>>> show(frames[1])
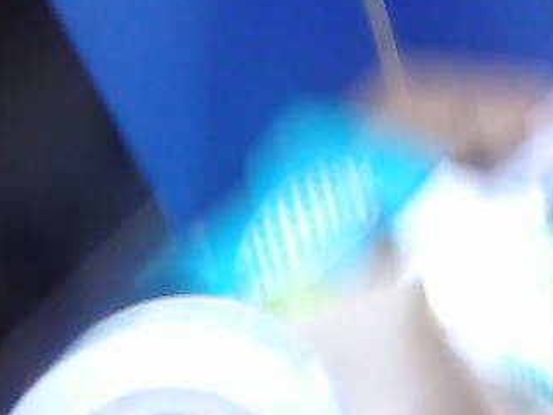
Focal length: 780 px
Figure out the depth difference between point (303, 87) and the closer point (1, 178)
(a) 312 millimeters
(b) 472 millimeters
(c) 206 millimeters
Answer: a
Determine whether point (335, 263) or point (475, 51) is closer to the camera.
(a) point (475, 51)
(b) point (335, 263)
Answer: b
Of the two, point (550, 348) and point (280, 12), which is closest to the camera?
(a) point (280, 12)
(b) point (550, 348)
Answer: b
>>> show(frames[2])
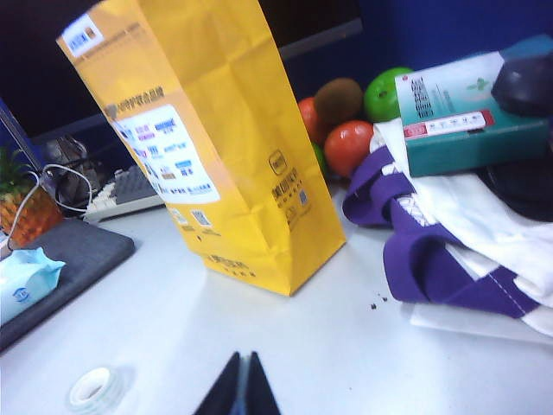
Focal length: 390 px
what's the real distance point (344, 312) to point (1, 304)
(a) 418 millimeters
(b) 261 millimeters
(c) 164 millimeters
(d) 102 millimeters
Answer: a
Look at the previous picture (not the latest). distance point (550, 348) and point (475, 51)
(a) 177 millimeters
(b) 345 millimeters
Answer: b
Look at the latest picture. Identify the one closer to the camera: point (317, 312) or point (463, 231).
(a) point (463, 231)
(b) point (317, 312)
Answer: a
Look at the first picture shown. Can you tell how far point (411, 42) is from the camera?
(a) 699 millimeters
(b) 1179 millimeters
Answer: a
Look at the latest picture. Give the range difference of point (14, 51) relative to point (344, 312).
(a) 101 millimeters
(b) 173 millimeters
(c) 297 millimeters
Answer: c
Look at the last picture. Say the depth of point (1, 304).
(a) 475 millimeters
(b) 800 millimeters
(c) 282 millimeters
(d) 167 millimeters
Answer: a
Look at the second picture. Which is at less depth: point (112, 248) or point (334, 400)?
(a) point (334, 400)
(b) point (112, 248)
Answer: a
